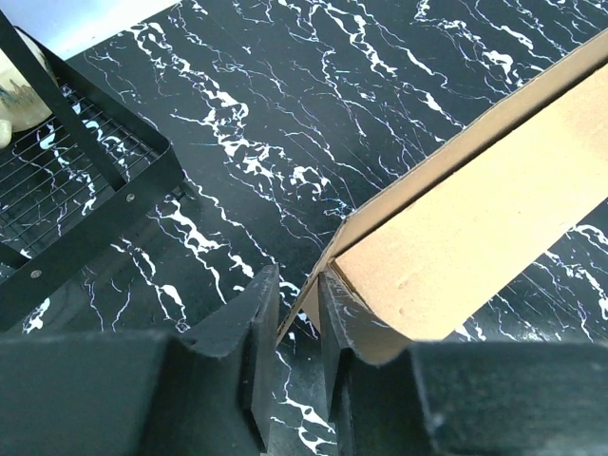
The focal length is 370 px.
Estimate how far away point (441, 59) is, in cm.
47.8
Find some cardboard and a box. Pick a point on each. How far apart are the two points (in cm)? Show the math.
Cardboard: at (524, 104), depth: about 21.5 cm
Box: at (438, 242), depth: about 18.3 cm
Offset in the image plane: about 10.2 cm
Depth offset = 21.5 - 18.3 = 3.2 cm
Total distance = sqrt(offset in the image plane^2 + depth offset^2) = sqrt(10.2^2 + 3.2^2) = 10.7 cm
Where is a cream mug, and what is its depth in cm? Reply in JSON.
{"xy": [24, 109], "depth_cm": 38.1}
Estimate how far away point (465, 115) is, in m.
0.445
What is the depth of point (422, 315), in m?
0.172
